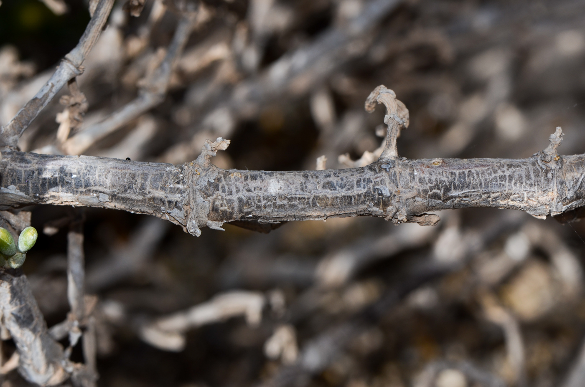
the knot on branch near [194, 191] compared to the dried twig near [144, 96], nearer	knot on branch
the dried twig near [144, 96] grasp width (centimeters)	0.3
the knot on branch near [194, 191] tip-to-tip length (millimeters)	12
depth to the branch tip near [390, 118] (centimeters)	8.1
